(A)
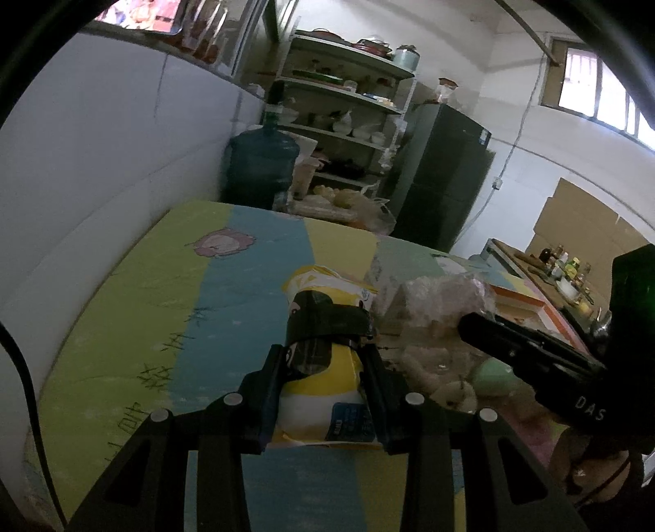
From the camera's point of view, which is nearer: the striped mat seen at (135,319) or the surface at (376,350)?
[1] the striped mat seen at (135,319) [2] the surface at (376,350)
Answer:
2
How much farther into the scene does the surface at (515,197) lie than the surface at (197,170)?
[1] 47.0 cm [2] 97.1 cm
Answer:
2
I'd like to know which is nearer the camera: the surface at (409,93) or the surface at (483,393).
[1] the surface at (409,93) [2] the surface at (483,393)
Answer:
2
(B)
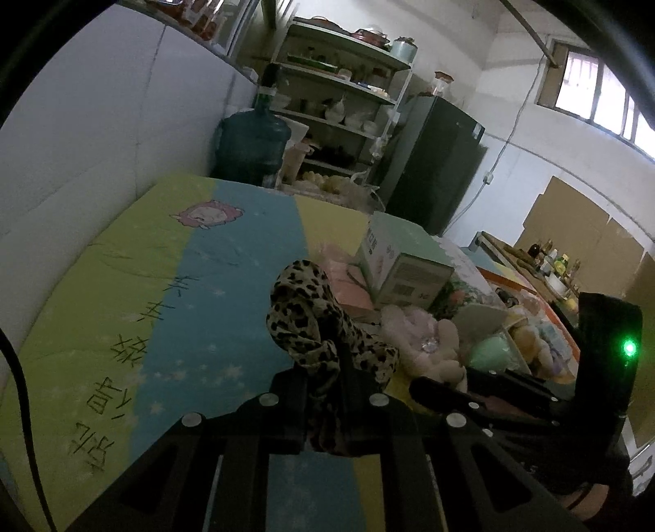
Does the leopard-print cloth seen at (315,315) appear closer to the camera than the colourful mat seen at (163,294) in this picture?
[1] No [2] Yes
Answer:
2
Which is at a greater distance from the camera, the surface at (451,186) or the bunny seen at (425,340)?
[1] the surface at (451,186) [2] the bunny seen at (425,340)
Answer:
1
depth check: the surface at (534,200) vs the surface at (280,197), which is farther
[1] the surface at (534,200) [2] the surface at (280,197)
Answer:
1
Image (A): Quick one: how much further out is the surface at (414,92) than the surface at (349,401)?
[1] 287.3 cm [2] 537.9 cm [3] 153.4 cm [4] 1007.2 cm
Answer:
3
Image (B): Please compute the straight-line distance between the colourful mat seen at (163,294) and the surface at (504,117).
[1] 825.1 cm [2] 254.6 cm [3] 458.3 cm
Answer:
2
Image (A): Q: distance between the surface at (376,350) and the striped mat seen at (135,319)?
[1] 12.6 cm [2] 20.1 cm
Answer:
2
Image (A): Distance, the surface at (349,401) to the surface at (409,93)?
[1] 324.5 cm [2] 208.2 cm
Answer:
2
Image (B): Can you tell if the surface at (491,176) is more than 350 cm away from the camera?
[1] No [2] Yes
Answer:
1
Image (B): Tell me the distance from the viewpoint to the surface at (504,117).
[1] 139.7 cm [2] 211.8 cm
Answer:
1
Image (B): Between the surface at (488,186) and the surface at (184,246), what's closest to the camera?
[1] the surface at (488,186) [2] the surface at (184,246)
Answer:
2
